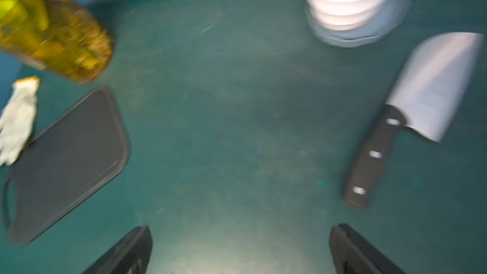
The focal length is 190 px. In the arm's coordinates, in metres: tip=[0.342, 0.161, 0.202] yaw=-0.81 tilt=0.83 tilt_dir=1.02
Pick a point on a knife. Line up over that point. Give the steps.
Knife: pixel (420, 106)
Going straight down, the gripper lands at: (275, 222)
Offset right in the image ≈ 0.197 m
Offset up in the image ≈ 0.137 m
Image right, in the arm's axes = (cos(yaw), sin(yaw)) = (cos(-0.81), sin(-0.81)) = (0.689, -0.724)
Image up, in the arm's axes = (-sin(yaw), cos(yaw)) = (0.724, 0.689)
Move = offset right · image right + offset up · image up = 0.197 · (0.689, -0.724) + 0.137 · (0.724, 0.689) = (0.235, -0.048) m
Goal = tip + move = (0.342, 0.161) + (0.235, -0.048) = (0.577, 0.113) m
Distance to move = √(0.235² + (-0.048)²) = 0.240 m
Lined up before the move (within 0.02 m)? 0.240 ≥ 0.02, so no
